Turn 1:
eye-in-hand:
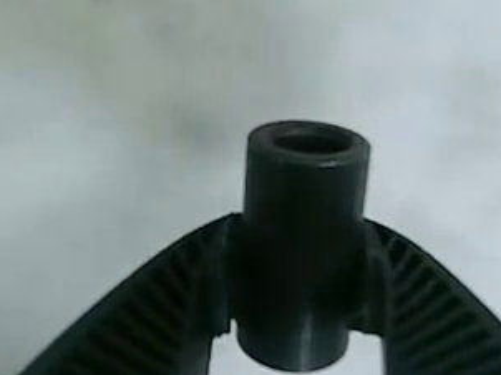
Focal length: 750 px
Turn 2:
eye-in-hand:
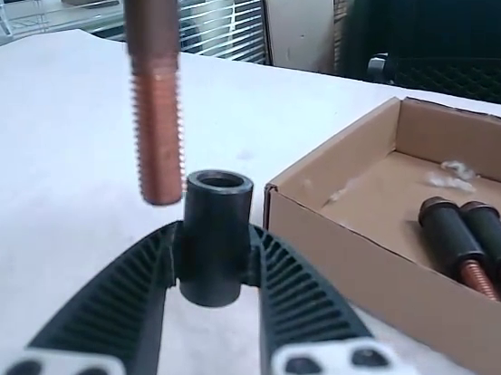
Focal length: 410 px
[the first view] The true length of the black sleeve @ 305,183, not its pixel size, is 41 millimetres.
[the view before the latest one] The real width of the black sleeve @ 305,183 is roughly 21 millimetres.
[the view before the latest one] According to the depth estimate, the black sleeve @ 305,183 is 111 millimetres from the camera.
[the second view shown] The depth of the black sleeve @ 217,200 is 113 millimetres.
